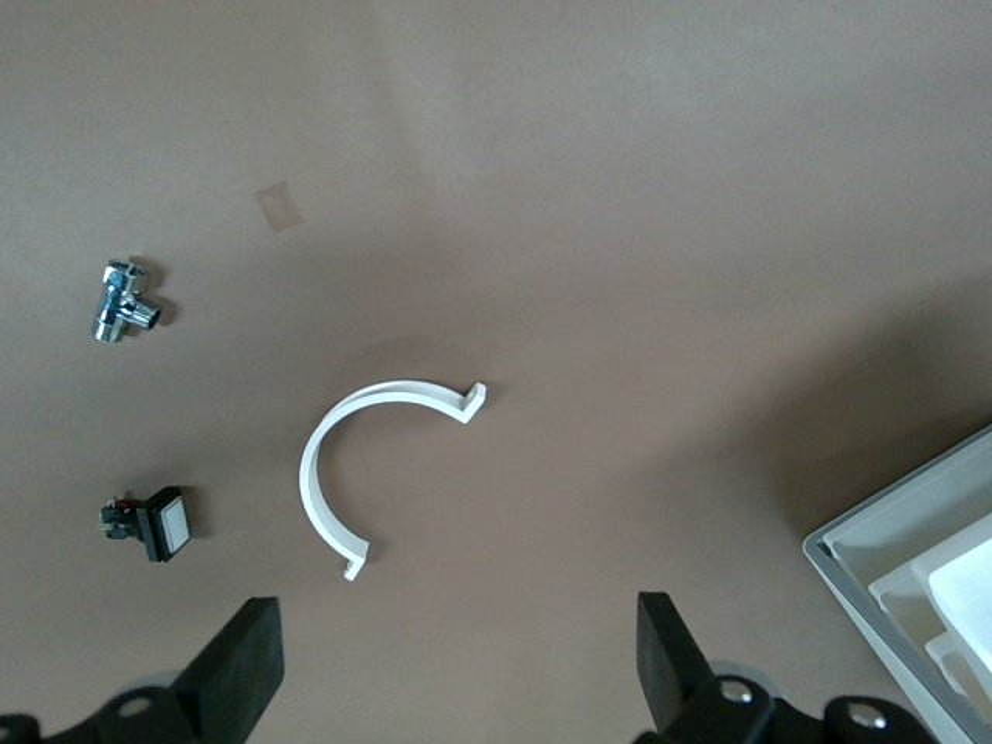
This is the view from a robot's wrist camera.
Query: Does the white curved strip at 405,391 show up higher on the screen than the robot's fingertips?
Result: yes
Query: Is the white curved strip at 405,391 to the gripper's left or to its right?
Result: left
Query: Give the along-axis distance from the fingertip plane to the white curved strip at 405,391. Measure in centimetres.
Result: 29.3 centimetres
